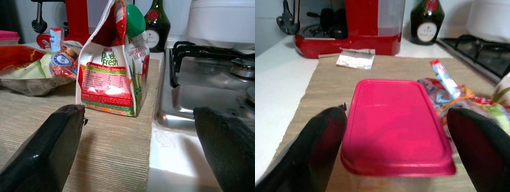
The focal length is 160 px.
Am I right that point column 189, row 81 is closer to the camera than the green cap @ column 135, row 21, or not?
No.
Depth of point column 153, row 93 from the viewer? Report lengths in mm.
211 mm.
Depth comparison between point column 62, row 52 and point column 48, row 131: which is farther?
Point column 62, row 52.
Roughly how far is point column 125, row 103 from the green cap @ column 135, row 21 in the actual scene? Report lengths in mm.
76 mm.
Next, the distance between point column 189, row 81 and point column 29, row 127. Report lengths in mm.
214 mm.
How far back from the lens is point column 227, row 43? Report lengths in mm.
345 mm.
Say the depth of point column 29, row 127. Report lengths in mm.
139 mm.
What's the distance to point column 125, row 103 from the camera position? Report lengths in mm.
153 mm.
